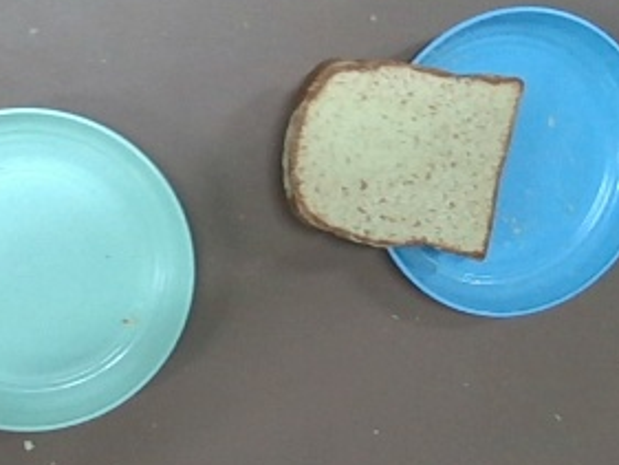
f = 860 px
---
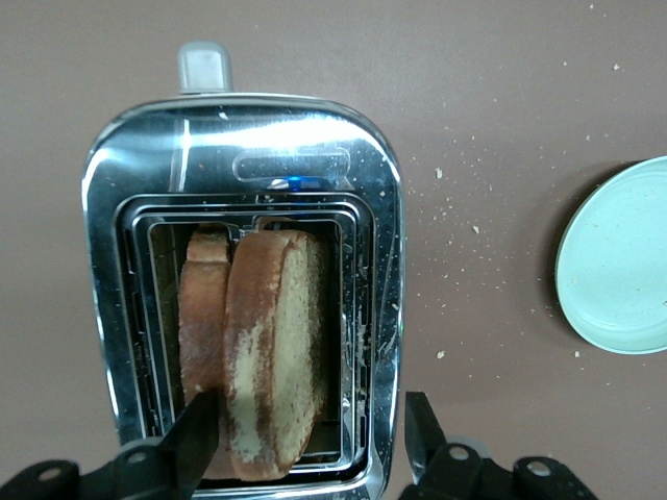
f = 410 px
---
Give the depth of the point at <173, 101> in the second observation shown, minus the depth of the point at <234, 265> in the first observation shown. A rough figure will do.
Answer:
-380 mm
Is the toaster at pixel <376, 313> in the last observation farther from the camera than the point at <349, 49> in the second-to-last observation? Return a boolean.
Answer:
false
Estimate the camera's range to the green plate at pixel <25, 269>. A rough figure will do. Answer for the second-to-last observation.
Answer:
approx. 508 mm
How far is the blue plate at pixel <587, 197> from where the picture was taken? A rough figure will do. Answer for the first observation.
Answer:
approx. 608 mm
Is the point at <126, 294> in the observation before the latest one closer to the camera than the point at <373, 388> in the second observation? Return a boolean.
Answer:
false
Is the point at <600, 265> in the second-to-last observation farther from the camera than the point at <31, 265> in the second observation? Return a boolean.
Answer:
true
